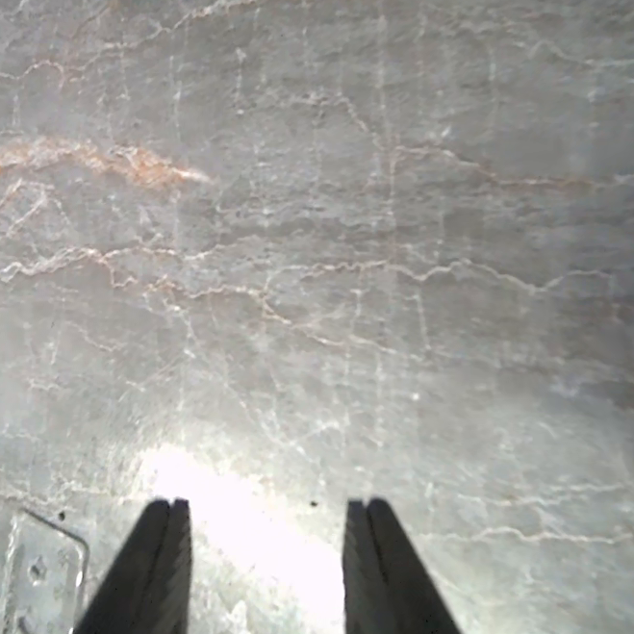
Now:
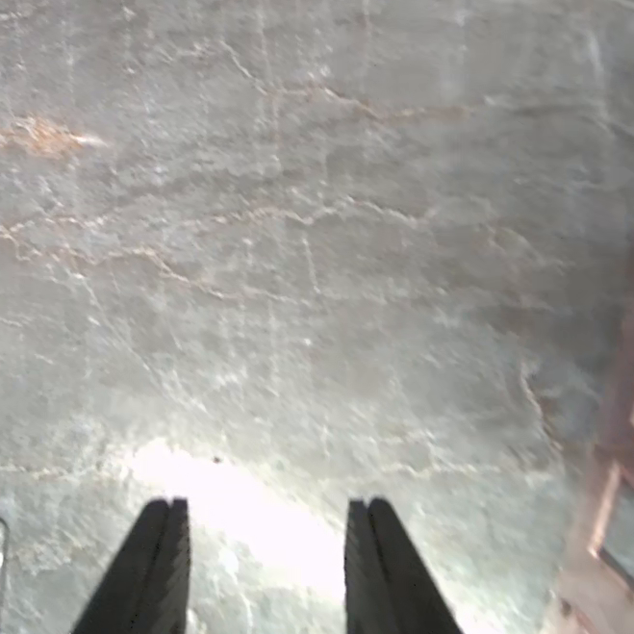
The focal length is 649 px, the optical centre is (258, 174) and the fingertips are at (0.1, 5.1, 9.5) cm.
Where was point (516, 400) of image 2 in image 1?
out of view
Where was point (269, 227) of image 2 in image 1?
[380, 280]
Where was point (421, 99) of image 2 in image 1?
[546, 170]
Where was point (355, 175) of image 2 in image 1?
[474, 238]
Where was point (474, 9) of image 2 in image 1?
[606, 87]
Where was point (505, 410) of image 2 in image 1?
[622, 485]
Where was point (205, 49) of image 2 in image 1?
[320, 98]
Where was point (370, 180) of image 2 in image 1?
[490, 244]
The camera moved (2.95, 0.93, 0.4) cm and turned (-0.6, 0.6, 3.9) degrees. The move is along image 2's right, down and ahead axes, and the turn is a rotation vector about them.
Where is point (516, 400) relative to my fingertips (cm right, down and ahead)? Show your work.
Match in image 1: out of view, so can't triangulate
Depth by eye: about 14.1 cm
Right of the camera: about 5.6 cm
Down from the camera: about 4.6 cm
From the fingertips = (right, down, depth) - fingertips = (5.6, 4.6, 14.1) - (0.1, 5.1, 9.5) = (5.5, -0.5, 4.6) cm
Would closing now pinch that exact spot? no
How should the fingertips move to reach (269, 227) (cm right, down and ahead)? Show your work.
Match in image 1: (380, 280)
Lens distortion: small
Without the rotation = (380, 280) rotated by (0.6, -0.6, -3.9) degrees = (379, 265)
Parallax in x = 379 - 269 = 110 px
Pixels from centre = 379 - 258 = 121 px
Depth = (focal length * move right - pixels from centre * move ahead) / parallax = (649 * 2.95 - 121 * 0.4) / 110 = (1914.55 - 48.4) / 110 = 1866.15 / 110 = 17.0 cm
Right of the camera = (x - centre x) * depth / focal length = (269 - 258) * 17.0 / 649 = 0.3 cm
Down from the camera = (y - centre y) * depth / focal length = (227 - 174) * 17.0 / 649 = 1.4 cm
From the fingertips = (right, down, depth) - fingertips = (0.3, 1.4, 17.0) - (0.1, 5.1, 9.5) = (0.2, -3.7, 7.5) cm
Would closing now pinch that exact spot? no
